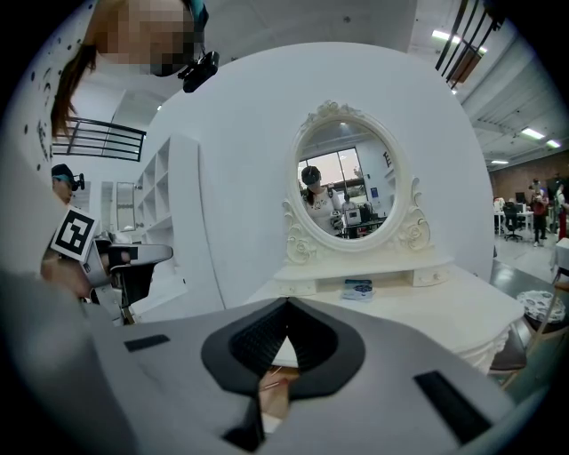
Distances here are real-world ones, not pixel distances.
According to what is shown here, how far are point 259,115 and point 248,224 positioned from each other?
69.7 centimetres

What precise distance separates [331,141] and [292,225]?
0.451 metres

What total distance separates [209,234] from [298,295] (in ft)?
2.590

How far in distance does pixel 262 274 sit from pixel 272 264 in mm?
102

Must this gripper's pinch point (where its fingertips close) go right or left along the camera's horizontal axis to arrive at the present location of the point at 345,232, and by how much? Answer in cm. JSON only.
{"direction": "right", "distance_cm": 27.9}

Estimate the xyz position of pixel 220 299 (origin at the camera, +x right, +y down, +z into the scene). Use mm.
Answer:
(-525, 563, 973)

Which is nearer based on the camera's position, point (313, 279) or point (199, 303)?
point (313, 279)

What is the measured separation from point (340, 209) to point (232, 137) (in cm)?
83.8

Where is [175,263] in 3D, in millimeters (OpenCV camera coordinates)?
(-1210, 365, 1225)

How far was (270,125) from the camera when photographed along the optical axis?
661 mm

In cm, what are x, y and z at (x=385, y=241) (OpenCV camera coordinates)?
(41.8, 4.5, 48.3)

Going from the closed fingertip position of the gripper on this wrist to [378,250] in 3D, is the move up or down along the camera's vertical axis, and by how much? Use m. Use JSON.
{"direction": "down", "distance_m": 0.030}

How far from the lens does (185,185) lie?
32.12 inches

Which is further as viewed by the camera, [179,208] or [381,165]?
[179,208]

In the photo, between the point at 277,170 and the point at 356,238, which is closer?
the point at 356,238

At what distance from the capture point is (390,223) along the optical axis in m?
0.474

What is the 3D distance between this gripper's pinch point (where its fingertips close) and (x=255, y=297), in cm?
55.7

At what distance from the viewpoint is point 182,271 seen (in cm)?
73.5

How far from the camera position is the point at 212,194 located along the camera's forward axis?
88.9 centimetres

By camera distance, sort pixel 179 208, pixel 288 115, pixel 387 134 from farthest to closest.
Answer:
pixel 179 208 → pixel 288 115 → pixel 387 134

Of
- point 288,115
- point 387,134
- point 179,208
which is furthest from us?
point 179,208

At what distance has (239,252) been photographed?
0.840m

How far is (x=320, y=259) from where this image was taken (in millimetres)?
601

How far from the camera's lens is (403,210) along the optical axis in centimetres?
44.5

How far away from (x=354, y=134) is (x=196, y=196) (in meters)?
1.089

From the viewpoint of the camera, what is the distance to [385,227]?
19.11 inches

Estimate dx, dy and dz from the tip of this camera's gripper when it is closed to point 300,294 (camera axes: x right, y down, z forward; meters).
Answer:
(0.073, 0.212, 0.415)
